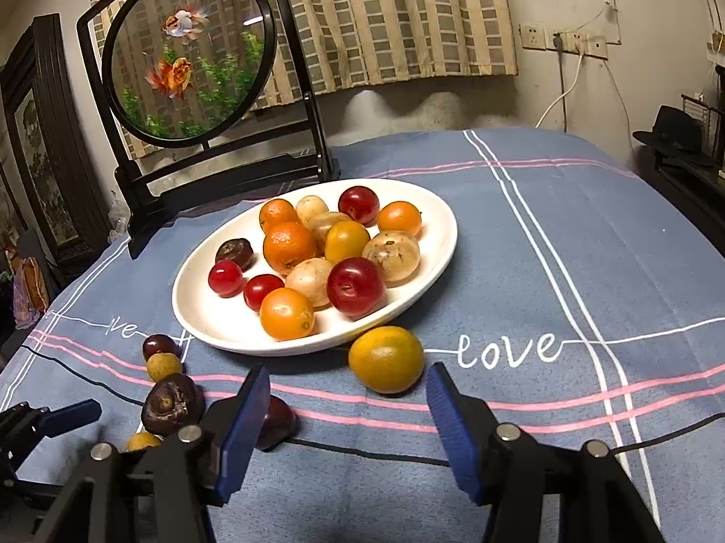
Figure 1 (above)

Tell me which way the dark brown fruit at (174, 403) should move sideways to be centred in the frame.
right

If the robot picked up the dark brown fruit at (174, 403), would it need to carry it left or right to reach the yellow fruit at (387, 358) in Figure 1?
right

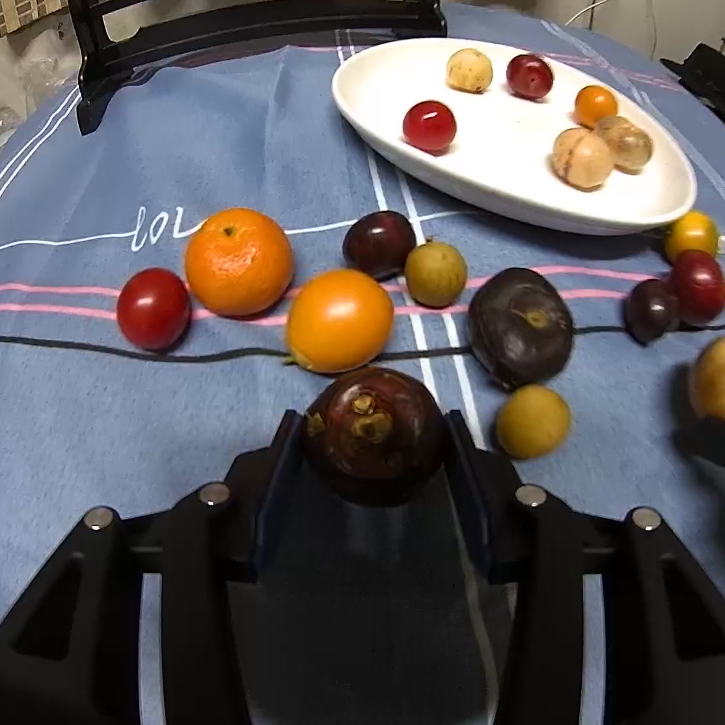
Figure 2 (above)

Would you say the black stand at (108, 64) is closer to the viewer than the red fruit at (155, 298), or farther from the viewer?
farther

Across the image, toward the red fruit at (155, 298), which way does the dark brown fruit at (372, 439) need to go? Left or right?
left

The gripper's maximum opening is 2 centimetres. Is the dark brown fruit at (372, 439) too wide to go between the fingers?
yep

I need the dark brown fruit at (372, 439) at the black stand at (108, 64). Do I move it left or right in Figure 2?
left

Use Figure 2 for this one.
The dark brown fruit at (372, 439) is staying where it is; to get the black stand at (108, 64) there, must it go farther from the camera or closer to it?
closer

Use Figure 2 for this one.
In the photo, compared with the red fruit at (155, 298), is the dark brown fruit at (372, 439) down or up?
down

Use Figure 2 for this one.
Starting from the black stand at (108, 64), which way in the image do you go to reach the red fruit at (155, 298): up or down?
down

